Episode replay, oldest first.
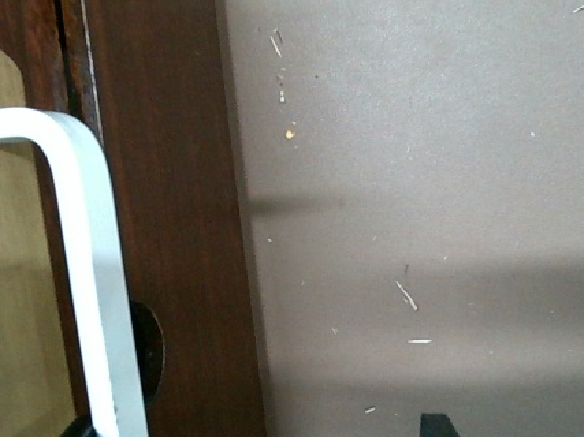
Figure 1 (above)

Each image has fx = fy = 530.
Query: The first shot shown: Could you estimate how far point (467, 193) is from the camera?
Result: About 24.6 centimetres.
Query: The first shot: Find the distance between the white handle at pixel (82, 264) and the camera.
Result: About 13.1 centimetres.
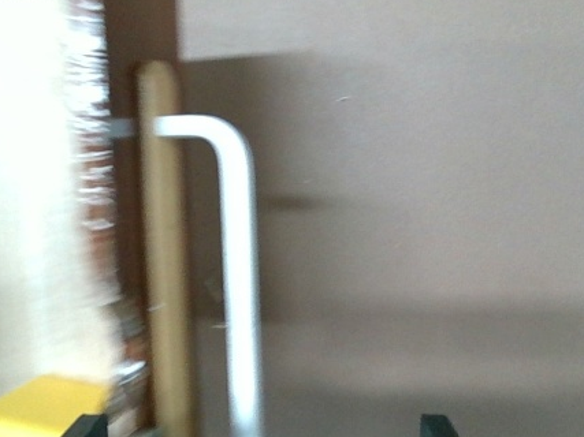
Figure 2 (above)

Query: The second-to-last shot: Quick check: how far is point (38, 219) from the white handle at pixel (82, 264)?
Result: About 3.2 centimetres.
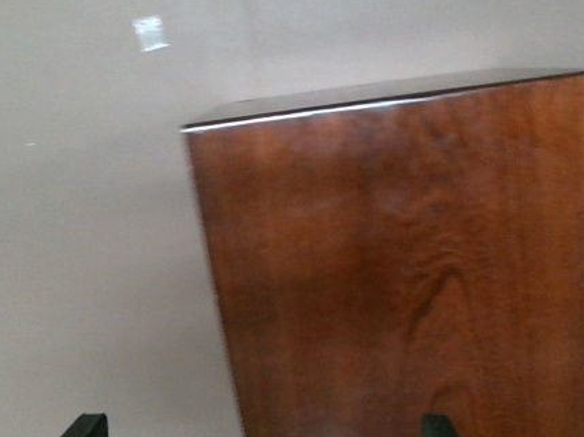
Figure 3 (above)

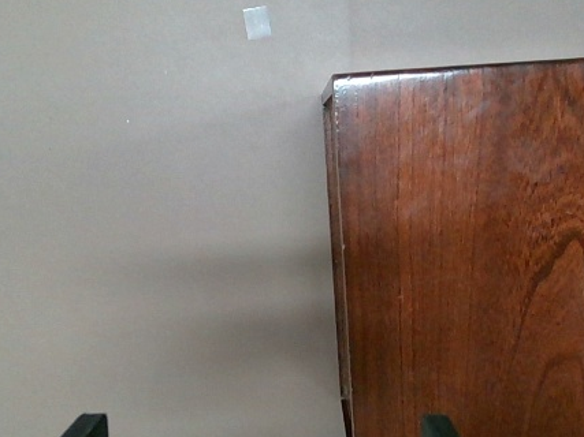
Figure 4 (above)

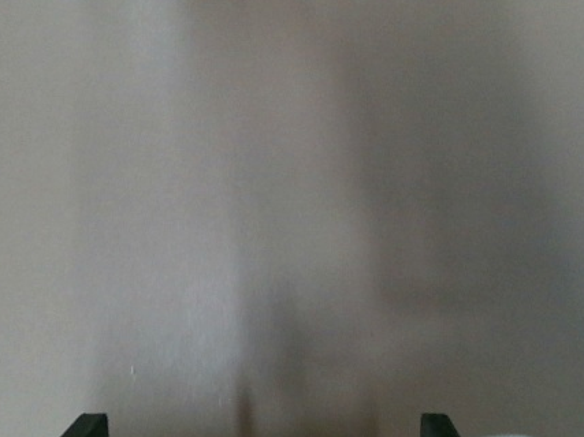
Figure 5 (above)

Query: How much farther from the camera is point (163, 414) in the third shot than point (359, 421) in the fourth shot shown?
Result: 23.9 centimetres.
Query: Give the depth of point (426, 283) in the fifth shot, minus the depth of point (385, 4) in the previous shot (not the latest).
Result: -20.1 centimetres.
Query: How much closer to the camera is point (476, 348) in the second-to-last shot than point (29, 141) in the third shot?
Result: 16.3 centimetres.
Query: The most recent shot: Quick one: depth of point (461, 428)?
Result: About 31.5 centimetres.
